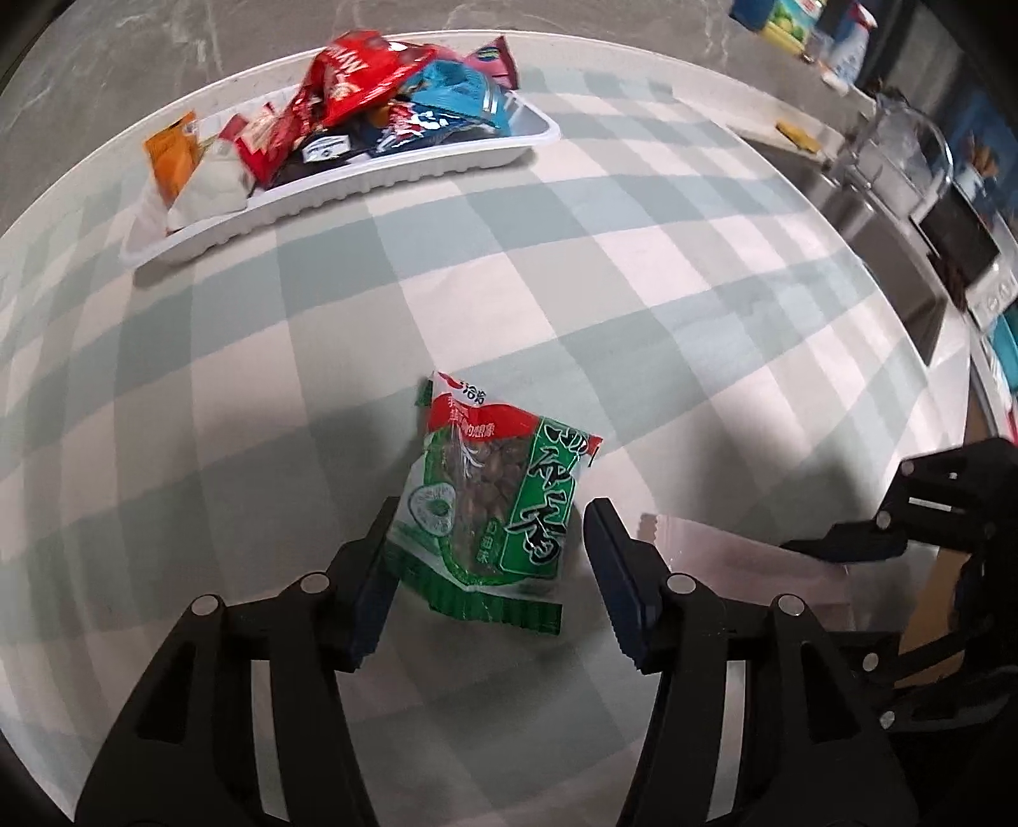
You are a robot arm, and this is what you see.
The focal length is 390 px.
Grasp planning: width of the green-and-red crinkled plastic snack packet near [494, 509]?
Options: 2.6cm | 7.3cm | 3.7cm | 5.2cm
5.2cm
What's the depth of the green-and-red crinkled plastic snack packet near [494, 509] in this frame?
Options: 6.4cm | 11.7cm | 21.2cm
11.7cm
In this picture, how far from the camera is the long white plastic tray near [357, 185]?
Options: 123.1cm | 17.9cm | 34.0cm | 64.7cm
17.9cm
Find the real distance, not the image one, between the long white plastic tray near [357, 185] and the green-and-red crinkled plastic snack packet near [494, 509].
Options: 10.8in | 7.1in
7.1in
